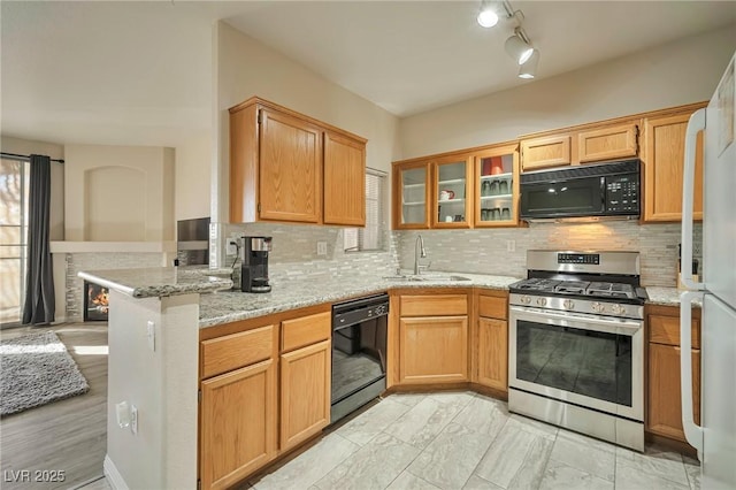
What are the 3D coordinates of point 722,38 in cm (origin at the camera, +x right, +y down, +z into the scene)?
(243, -142, 231)

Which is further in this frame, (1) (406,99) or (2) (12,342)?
(2) (12,342)

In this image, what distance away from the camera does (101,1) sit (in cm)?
209

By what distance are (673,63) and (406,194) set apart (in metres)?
2.34

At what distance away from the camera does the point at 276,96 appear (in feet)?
8.52

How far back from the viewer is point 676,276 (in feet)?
8.09

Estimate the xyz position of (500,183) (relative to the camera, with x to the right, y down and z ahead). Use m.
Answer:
(1.23, -0.57, 3.12)

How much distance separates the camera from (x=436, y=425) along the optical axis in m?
2.30

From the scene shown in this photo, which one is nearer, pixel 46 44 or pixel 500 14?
pixel 500 14

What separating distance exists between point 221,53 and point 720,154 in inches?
102

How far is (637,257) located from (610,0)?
176 centimetres

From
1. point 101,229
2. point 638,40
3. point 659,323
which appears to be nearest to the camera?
point 659,323

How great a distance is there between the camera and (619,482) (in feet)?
5.80

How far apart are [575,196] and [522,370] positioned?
1385 millimetres

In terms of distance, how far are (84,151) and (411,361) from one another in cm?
596

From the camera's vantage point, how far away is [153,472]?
1.37 meters

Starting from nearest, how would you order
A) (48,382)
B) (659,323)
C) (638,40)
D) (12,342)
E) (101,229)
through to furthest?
(659,323) → (638,40) → (48,382) → (12,342) → (101,229)

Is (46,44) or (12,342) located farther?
(12,342)

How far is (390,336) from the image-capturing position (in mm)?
2672

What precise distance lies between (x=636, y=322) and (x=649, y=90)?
70.2 inches

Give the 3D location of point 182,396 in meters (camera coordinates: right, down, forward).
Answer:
(-0.74, 0.61, 1.35)

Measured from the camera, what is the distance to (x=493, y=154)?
3.11 m

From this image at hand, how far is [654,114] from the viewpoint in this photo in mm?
2381
